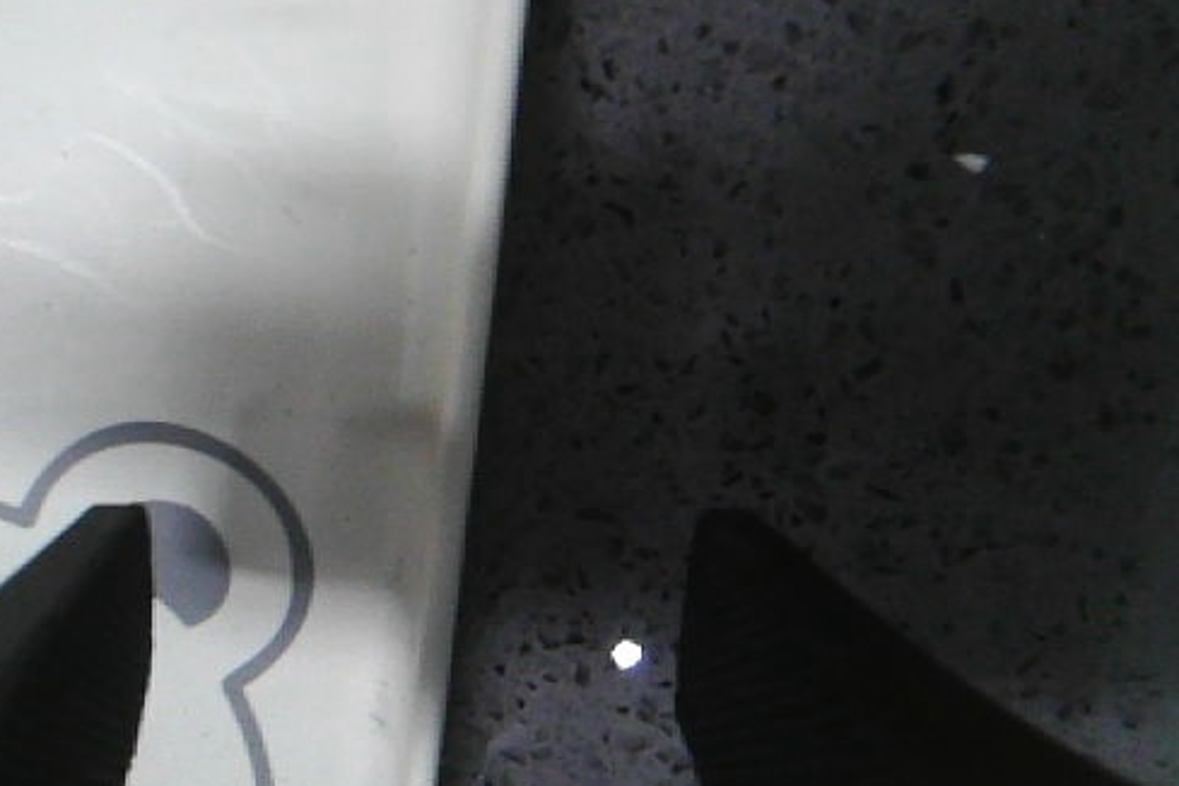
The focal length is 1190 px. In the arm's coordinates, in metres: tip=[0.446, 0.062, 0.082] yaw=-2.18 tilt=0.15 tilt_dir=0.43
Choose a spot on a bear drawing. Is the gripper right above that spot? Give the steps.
Bear drawing: pixel (256, 553)
Going straight down, the gripper lands at: (419, 587)
Offset right in the picture ~ -0.020 m
Offset up in the picture ~ -0.006 m (measured parallel to the ground, though from here the point appears above the landing spot)
Picture right, in the arm's axes = (cos(yaw), sin(yaw)) = (cos(-2.18), sin(-2.18)) = (-0.572, -0.820)
Picture up, in the arm's axes = (-sin(yaw), cos(yaw)) = (0.820, -0.572)
Move = offset right * picture right + offset up * picture up = -0.020 * (-0.572, -0.820) + (-0.006) * (0.820, -0.572) = (0.007, 0.020) m
Goal = tip + move = (0.446, 0.062) + (0.007, 0.020) = (0.453, 0.082) m
Length of the move = sqrt(0.007**2 + 0.020**2) = 0.021 m
Lined up (within 0.02 m)? 0.021 >= 0.02, so no
